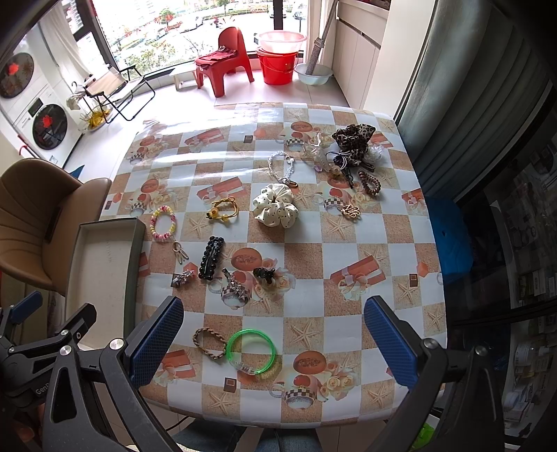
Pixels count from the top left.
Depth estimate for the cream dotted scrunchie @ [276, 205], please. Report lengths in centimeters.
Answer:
34
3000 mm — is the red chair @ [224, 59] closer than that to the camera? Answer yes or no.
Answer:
yes
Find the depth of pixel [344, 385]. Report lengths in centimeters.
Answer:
27
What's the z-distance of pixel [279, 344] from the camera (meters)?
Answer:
0.31
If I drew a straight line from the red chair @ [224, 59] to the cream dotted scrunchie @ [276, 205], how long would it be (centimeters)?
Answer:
161
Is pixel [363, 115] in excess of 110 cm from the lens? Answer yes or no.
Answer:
no
